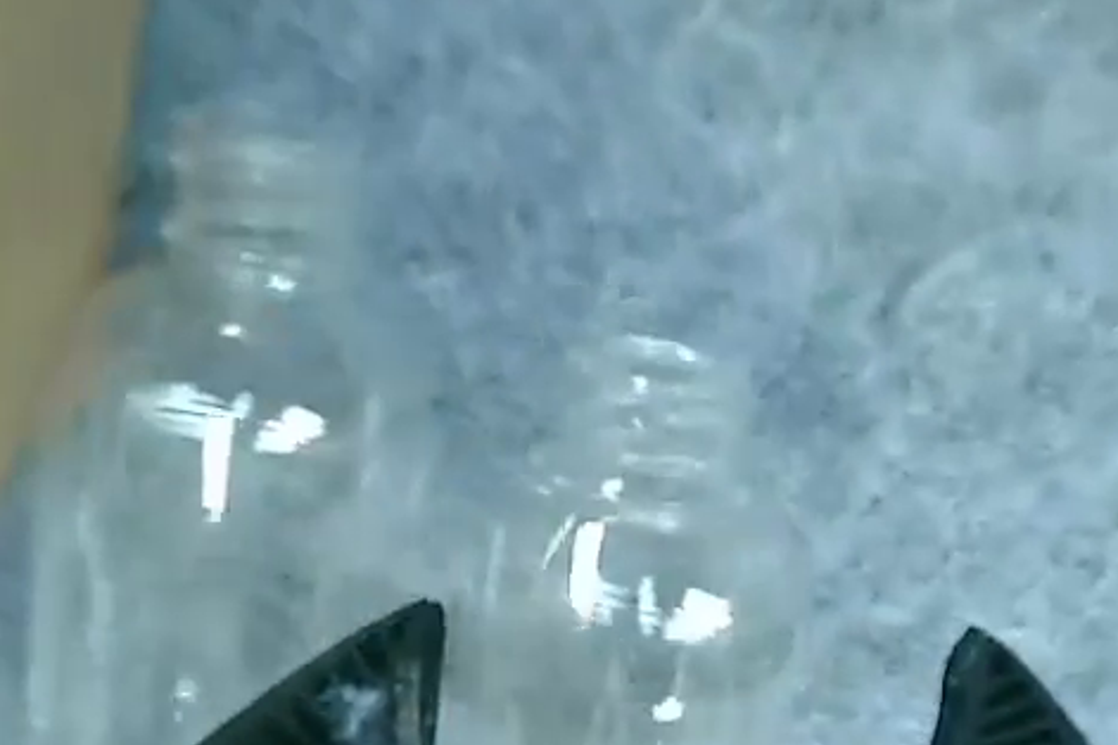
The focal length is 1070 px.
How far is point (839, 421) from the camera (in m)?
0.133
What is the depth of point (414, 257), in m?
0.127
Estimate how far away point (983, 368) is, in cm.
12.9
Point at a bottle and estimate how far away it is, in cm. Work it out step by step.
Position in the image: (191, 485)
Endpoints: (40, 467), (328, 537)
Apparent size = sqrt((328 - 40)**2 + (537 - 467)**2) = 296 px
Physical size ~ 3.8 cm
Depth = focal length * physical size / apparent size = 1070 * 3.8 / 296 = 13.7 cm
